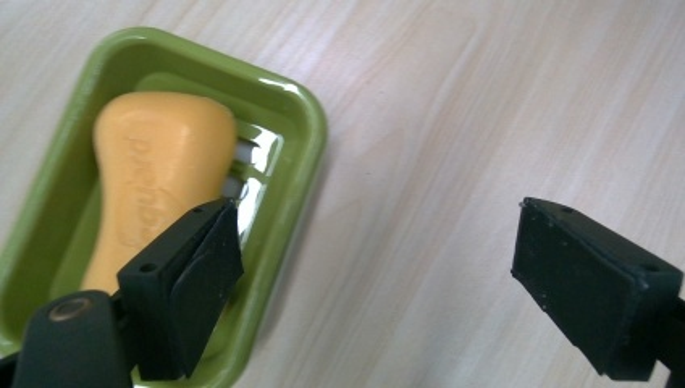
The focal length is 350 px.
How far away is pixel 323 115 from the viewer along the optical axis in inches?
5.41

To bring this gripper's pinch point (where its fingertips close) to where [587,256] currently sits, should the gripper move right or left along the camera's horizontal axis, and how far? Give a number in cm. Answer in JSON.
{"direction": "right", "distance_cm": 4.1}

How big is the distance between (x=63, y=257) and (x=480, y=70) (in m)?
0.210

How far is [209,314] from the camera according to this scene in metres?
0.080

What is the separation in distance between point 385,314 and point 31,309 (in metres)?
0.145

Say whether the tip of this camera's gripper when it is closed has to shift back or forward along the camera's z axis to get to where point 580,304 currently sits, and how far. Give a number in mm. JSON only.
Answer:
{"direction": "back", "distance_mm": 40}

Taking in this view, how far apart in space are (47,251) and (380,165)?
14.2 cm

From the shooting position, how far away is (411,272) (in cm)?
17.4

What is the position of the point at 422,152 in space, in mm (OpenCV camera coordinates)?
(40, -21, 178)

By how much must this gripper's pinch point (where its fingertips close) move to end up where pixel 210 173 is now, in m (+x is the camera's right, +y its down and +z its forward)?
(-0.059, -0.015, 0.017)

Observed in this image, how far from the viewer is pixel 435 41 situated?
0.182m

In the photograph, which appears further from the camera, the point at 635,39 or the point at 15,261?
the point at 635,39

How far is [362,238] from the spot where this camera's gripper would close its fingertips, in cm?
6.0

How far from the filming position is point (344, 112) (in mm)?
175

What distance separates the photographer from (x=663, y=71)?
0.647ft

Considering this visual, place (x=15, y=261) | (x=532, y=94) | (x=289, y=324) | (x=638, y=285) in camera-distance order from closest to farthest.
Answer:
1. (x=638, y=285)
2. (x=15, y=261)
3. (x=289, y=324)
4. (x=532, y=94)

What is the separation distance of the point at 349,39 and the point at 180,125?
0.319 ft

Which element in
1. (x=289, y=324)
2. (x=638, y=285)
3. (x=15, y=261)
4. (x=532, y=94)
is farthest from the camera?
(x=532, y=94)

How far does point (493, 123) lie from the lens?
0.600 feet

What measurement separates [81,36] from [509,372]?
0.266m

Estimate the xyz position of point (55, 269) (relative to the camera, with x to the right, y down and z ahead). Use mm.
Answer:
(-113, 30, 137)

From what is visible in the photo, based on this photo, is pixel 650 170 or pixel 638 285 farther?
pixel 650 170

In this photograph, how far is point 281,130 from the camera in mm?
160

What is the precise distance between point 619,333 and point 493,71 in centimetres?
15.2

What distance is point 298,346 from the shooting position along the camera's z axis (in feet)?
0.543

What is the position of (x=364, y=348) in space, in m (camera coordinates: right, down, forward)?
(0.010, 0.075, 0.170)

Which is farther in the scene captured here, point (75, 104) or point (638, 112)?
point (638, 112)
